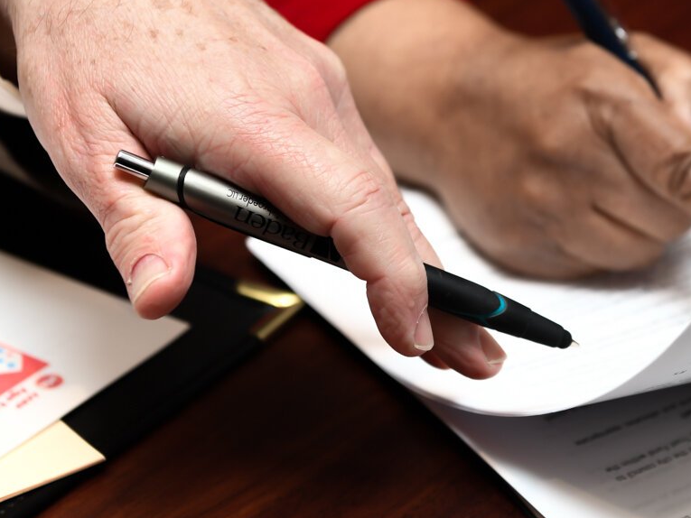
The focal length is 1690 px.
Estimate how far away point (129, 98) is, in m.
0.445
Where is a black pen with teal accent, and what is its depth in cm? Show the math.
Location: (312, 245)
Edge pixels: (113, 163), (573, 340)
Size in pixels = √((573 − 113)² + (340 − 163)²) = 493 px
Real size ≈ 12.7 cm
Distance from the camera = focal length × real size / size in pixels = 1690 × 12.7 / 493 = 43.5 cm
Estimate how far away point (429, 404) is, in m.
0.495
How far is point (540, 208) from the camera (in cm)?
53.6
